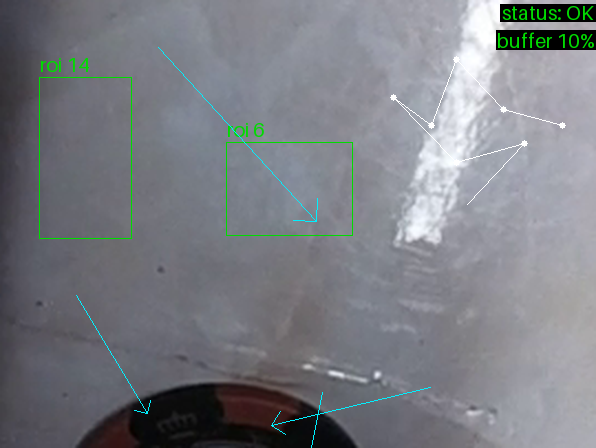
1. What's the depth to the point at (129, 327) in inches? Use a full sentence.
The range from the camera to the point at (129, 327) is 3.5 inches.
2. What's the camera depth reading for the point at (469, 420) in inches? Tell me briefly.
The depth at the point at (469, 420) is 3.8 inches.
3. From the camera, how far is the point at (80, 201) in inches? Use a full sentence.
As far as I can tell, the point at (80, 201) is 3.3 inches from the camera.
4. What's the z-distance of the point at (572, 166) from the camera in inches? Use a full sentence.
The z-distance from the camera to the point at (572, 166) is 3.5 inches.
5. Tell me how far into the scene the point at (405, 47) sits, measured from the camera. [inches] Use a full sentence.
From the viewpoint of this photo, the point at (405, 47) is 3.2 inches away.
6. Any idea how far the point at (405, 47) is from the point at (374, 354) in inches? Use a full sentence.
Between the point at (405, 47) and the point at (374, 354), the distance is 1.4 inches.
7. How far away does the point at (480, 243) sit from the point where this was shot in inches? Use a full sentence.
The camera is separated from the point at (480, 243) by 3.5 inches.
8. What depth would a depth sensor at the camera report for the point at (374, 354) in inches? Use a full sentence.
The point at (374, 354) lies at roughly 3.6 inches from the camera.
